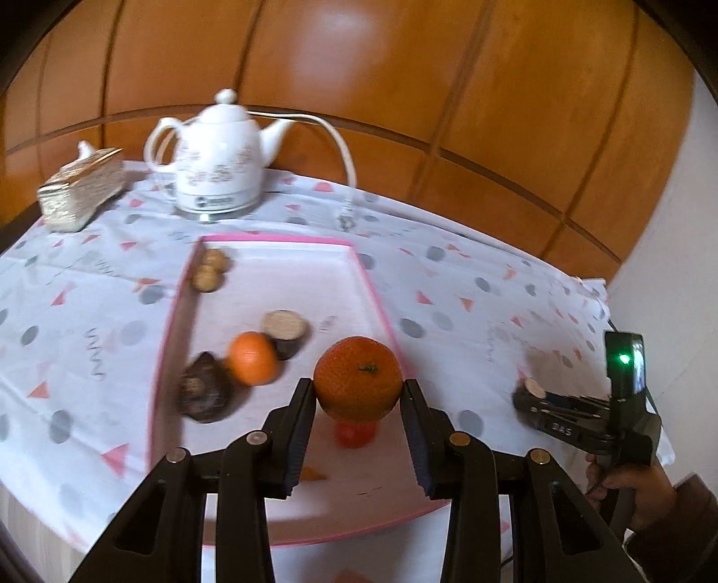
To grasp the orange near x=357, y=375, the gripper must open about 3.6 cm.
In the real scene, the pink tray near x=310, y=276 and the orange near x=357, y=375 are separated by 22.3 cm, point to point.
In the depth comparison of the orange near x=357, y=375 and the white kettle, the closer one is the orange.
